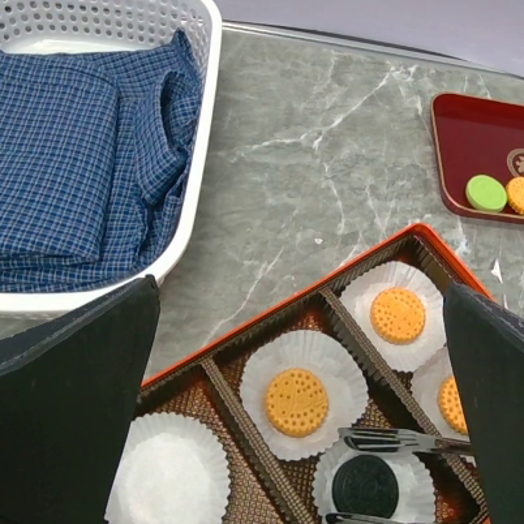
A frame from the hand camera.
Does the green cookie need to be pushed right or left to be horizontally centred in the photo?
Answer:
left
Is the green cookie too big across to fit between gripper fingers set to 7 cm? Write 1 for yes and 0 for no.
Answer:
0
